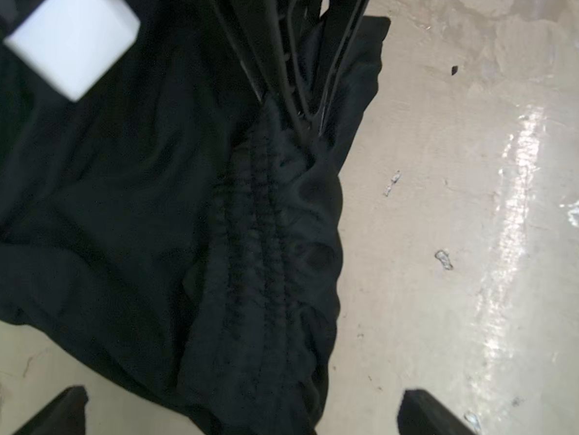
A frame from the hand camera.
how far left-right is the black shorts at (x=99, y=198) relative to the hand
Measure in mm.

left 115 mm

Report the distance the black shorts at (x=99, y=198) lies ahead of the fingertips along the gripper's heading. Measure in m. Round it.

~0.16 m

